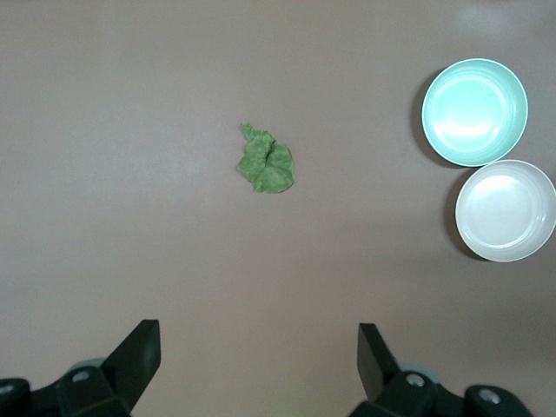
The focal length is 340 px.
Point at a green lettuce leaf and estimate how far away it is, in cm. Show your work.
Location: (267, 162)
Edges: (264, 192), (268, 133)
Size in the image = √((268 - 264)² + (192 - 133)²) = 59 px
Real size ≈ 11.4 cm
Depth = focal length · real size / size in the image = 340 · 11.4 / 59 = 65.7 cm
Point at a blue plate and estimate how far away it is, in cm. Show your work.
Location: (475, 108)
Edges: (475, 58), (475, 166)
Size in the image = 166 - 58 = 108 px
Real size ≈ 20.0 cm
Depth = focal length · real size / size in the image = 340 · 20.0 / 108 = 63.0 cm
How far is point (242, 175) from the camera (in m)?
0.66
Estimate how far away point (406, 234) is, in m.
0.67
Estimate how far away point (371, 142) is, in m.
0.66
